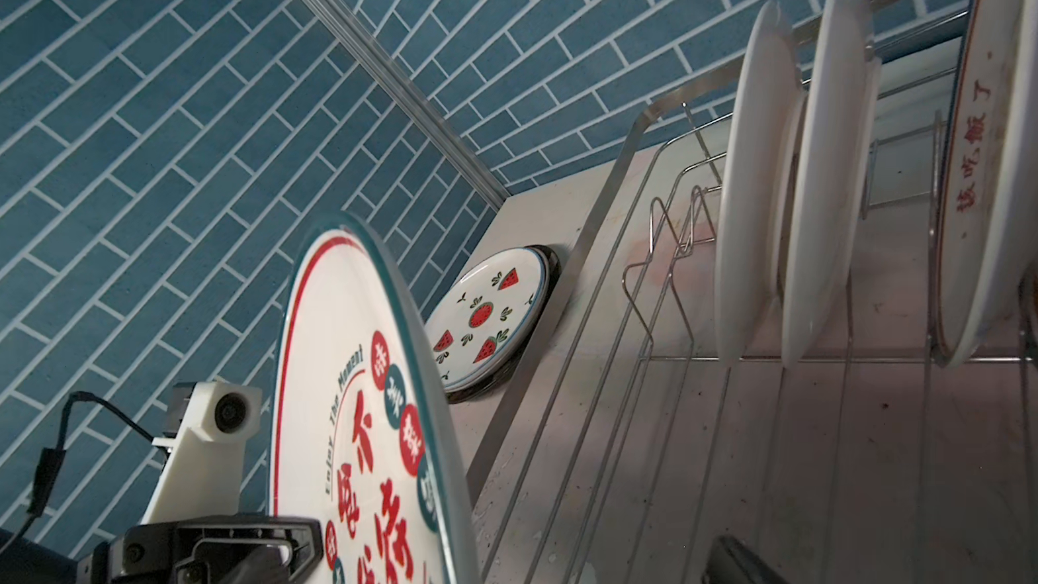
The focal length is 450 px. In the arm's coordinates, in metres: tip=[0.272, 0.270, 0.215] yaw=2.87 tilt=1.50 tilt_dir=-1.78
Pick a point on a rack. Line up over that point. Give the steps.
Rack: pixel (675, 467)
Spot straight below the gripper: below the picture
Error right in the picture ≈ -0.007 m
Error up in the picture ≈ 0.150 m
Picture right, in the arm's axes = (cos(yaw), sin(yaw)) = (cos(2.87), sin(2.87)) = (-0.963, 0.268)
Picture up, in the arm's axes = (-sin(yaw), cos(yaw)) = (-0.268, -0.963)
Move = error right × picture right + error up × picture up = -0.007 × (-0.963, 0.268) + 0.150 × (-0.268, -0.963) = (-0.033, -0.146) m
Goal = tip + move = (0.272, 0.270) + (-0.033, -0.146) = (0.239, 0.124) m
Distance to move = √((-0.033)² + (-0.146)²) = 0.150 m
Lined up already (within 0.02 m)? 0.150 ≥ 0.02, so no
